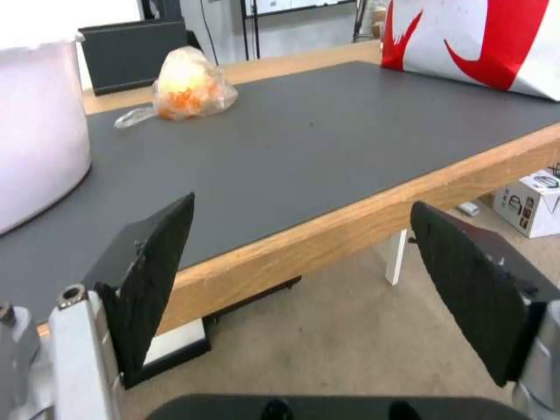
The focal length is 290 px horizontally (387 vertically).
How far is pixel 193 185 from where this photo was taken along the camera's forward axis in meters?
0.25

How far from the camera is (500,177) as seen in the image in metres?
0.26

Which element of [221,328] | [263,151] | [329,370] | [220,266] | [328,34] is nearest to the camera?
[220,266]

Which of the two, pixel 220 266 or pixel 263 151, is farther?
pixel 263 151

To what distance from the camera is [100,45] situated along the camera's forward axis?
0.56 metres

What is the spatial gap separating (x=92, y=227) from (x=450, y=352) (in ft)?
3.78

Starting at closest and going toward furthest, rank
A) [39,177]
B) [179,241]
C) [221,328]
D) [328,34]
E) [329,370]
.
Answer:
[179,241]
[39,177]
[329,370]
[221,328]
[328,34]

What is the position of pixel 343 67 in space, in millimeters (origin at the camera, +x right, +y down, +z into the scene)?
(132, -223, 585)

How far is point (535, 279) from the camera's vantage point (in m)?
0.08

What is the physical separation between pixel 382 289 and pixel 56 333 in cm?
130.0

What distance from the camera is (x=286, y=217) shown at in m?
0.21

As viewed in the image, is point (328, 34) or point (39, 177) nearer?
point (39, 177)

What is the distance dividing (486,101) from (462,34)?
0.08 m

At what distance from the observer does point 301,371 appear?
988mm

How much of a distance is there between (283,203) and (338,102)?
0.23 metres

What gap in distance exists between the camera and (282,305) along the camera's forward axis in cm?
121.4

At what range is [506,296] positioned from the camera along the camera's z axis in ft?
0.26

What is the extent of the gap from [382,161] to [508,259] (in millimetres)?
181

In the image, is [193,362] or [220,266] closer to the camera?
[220,266]

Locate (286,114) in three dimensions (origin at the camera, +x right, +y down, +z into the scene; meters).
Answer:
(0.010, -0.098, 0.380)

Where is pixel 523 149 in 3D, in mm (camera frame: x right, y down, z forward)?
(227, -44, 261)

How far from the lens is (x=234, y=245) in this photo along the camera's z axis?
0.619 feet

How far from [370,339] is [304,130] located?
90.8 cm
